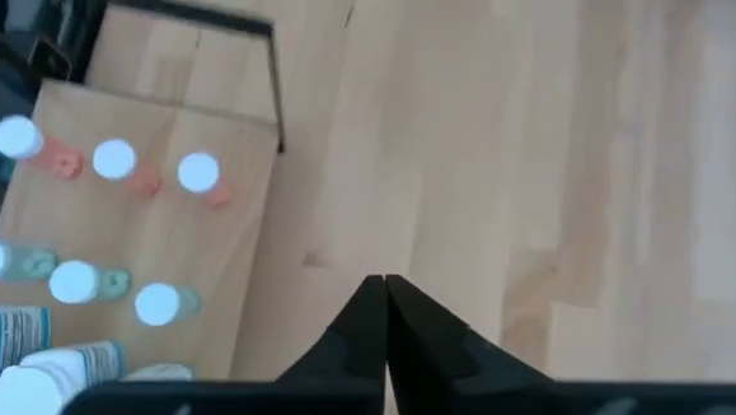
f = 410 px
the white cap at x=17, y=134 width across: 2.9 centimeters
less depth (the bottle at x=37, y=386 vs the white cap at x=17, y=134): the bottle
